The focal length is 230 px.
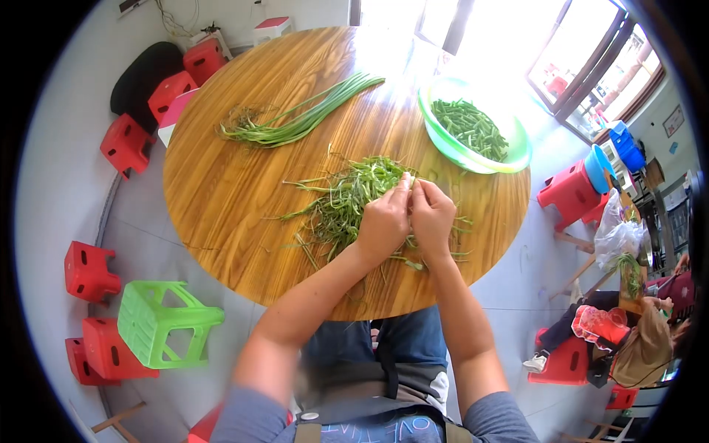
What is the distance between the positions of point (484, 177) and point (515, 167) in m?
0.095

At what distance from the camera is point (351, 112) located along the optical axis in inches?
19.16

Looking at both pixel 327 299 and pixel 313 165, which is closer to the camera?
pixel 327 299

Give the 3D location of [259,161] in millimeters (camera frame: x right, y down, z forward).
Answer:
(-211, -140, 423)

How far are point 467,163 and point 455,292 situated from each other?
0.272 m

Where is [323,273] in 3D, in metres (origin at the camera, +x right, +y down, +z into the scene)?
(-0.049, 0.061, 0.294)

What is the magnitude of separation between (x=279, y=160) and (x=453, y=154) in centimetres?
36.0

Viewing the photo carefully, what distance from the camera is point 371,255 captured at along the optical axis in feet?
0.974

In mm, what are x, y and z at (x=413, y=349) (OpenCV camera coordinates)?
(131, 297, 488)

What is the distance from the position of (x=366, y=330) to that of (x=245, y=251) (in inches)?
14.12

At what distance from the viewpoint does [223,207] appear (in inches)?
15.15

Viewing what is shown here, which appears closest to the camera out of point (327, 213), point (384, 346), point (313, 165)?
point (327, 213)

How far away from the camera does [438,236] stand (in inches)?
11.39

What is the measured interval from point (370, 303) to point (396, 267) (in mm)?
75

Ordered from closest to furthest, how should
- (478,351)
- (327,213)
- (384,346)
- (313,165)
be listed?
(478,351)
(327,213)
(313,165)
(384,346)

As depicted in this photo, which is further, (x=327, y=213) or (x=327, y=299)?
(x=327, y=213)

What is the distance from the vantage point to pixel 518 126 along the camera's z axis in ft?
1.412

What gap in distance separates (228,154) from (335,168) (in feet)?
0.813

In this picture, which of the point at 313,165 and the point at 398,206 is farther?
the point at 313,165

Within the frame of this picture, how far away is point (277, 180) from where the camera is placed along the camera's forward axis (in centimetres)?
41.6

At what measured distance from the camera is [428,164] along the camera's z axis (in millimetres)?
455

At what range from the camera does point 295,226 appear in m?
0.389

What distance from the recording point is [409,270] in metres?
0.379
